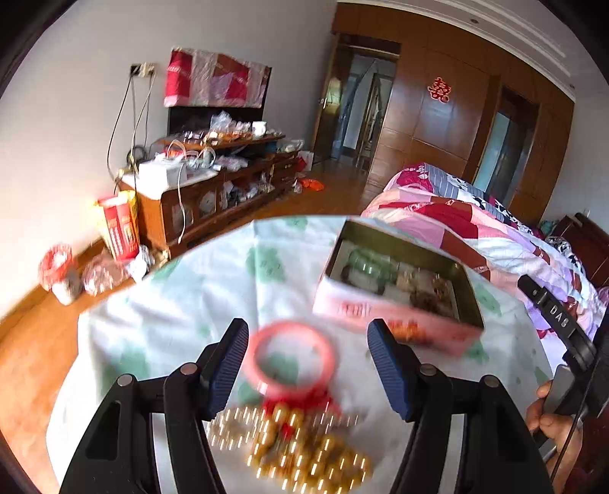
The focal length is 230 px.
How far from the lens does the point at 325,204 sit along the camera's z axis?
2.017 meters

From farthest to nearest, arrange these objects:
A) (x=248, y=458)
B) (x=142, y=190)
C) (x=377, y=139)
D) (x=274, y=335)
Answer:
(x=377, y=139) > (x=142, y=190) > (x=274, y=335) > (x=248, y=458)

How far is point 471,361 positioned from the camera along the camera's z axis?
0.694 ft

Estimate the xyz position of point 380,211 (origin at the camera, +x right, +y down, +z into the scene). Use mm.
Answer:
(261, -180, 789)

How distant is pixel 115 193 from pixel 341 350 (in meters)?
1.373

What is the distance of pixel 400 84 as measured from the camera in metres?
2.088

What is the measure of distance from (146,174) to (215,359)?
1106mm

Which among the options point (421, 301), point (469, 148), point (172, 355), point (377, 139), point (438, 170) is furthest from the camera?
point (377, 139)

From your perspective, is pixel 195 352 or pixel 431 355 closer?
pixel 195 352

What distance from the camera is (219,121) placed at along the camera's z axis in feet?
3.745

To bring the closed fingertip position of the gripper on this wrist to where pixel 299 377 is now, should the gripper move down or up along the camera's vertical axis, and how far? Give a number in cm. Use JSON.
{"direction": "down", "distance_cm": 6.1}

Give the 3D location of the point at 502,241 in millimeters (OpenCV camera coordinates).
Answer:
(672, -72, 597)

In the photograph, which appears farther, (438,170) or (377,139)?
(377,139)

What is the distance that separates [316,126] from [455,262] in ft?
9.836

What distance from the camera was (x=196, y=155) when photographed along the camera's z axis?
3.399 feet

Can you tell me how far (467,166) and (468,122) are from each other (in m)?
0.574

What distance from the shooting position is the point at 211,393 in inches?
2.55

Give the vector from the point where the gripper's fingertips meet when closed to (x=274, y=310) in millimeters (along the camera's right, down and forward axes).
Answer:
(-32, 14, 99)

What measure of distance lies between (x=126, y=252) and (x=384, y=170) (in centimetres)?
291.4

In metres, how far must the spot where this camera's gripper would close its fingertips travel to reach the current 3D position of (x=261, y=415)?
0.083

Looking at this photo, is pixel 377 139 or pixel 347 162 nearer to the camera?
pixel 377 139

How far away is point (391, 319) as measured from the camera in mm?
211

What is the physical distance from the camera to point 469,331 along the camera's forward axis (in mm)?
194

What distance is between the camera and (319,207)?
194.3 centimetres

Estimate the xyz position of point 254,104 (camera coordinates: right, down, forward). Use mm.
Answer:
(-393, -1187, 1442)

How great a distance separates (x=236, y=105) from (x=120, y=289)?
1.343 meters

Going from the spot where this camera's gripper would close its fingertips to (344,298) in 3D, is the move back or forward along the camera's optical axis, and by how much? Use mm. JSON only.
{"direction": "forward", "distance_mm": 83}
